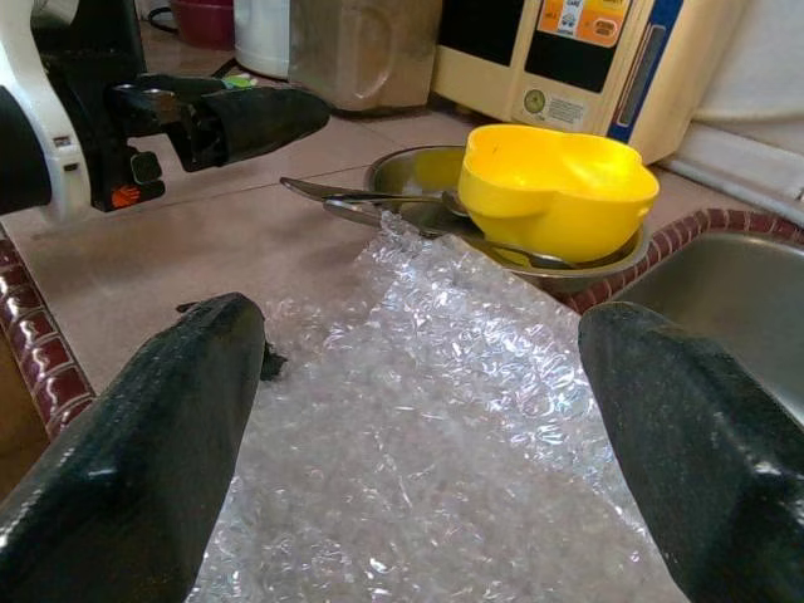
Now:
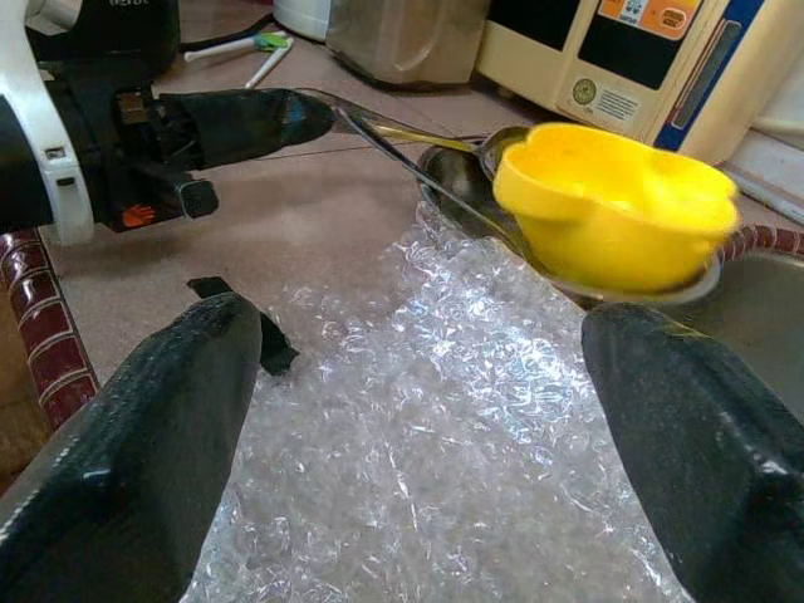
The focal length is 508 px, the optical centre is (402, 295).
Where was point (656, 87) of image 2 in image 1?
[599, 91]
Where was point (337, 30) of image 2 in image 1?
[298, 67]
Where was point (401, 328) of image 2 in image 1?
[377, 325]
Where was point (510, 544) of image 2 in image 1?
[488, 497]
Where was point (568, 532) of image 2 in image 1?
[539, 481]
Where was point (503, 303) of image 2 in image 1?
[465, 291]
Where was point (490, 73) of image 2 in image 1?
[446, 93]
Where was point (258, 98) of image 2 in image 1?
moved
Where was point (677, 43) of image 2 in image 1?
[612, 49]
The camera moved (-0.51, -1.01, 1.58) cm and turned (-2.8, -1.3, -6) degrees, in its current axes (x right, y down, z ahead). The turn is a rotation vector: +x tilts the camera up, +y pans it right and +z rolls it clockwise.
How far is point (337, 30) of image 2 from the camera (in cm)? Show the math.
Match in image 1: (298, 67)
Lens distortion: small
With the camera's turn undone = (298, 67) rotated by (2.8, 1.3, 6) degrees = (334, 28)
Disparity in x = 334 − 337 = -3 px, too small to triangulate
Depth by eye ≈ 45.0 cm
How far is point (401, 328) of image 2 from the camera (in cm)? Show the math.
Match in image 1: (377, 325)
Lens distortion: small
With the camera's turn undone = (377, 325) rotated by (2.8, 1.3, 6) degrees = (387, 298)
Disparity in y = 298 − 328 = -30 px
Pixels from centre = 298 − 295 = 3 px
Depth = (focal length × move down − pixels from centre × move ahead) ÷ disparity = (508 × (-1.01) − 3 × 1.58) ÷ (-30) = (-513.08 − 4.74) ÷ (-30) = -517.82 ÷ (-30) = 17.3 cm
